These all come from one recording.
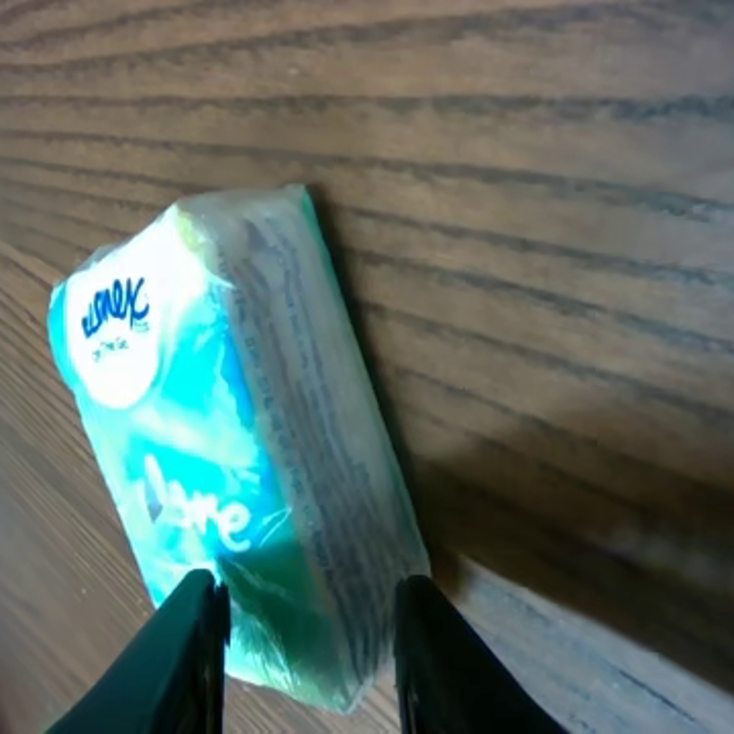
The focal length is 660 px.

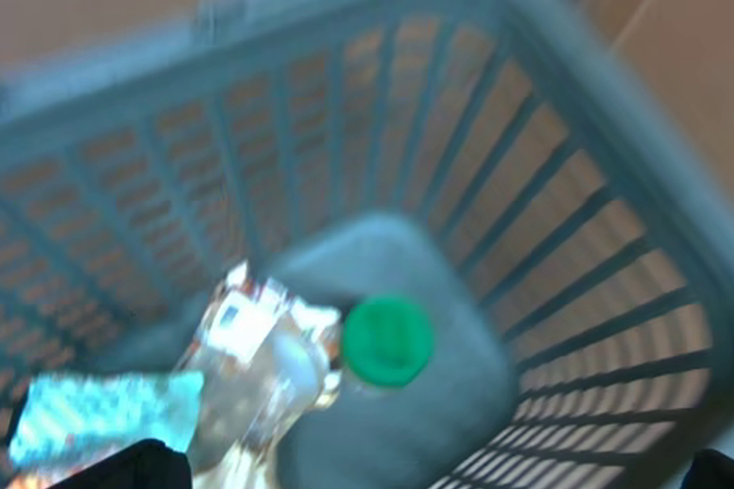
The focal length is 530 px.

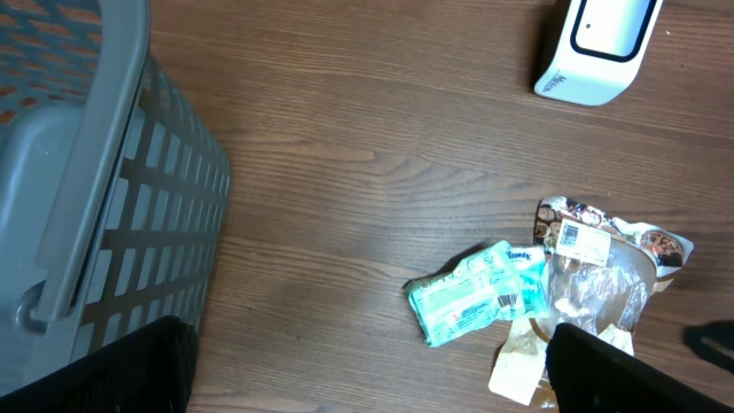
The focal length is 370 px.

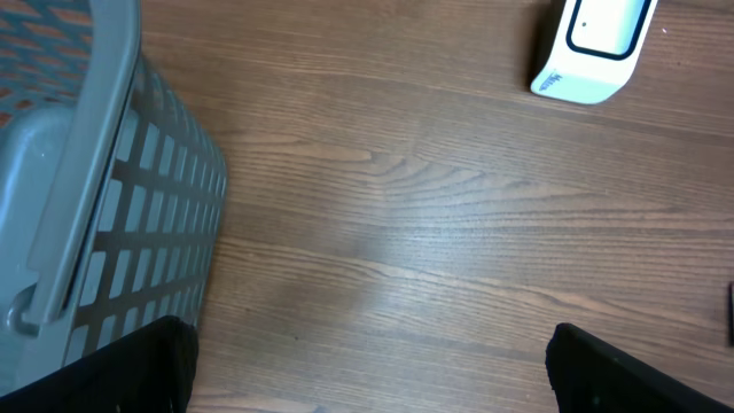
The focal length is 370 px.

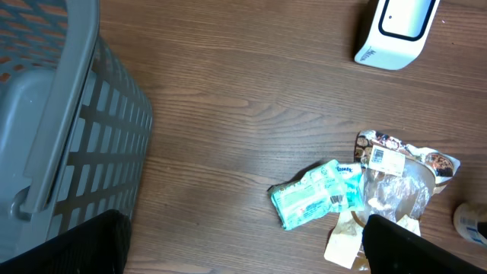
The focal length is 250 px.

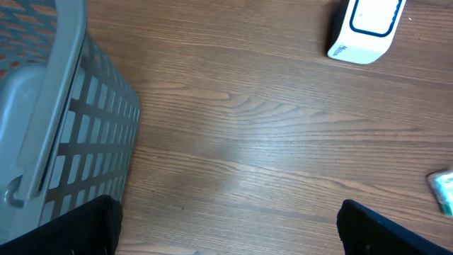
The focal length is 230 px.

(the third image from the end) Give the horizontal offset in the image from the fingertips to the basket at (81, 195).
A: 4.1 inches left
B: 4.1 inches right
A: 4.1 inches left

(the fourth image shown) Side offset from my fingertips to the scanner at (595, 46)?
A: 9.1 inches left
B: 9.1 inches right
B: 9.1 inches right

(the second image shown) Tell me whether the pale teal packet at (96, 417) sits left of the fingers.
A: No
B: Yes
B: Yes

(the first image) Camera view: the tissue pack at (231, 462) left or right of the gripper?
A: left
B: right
A: left

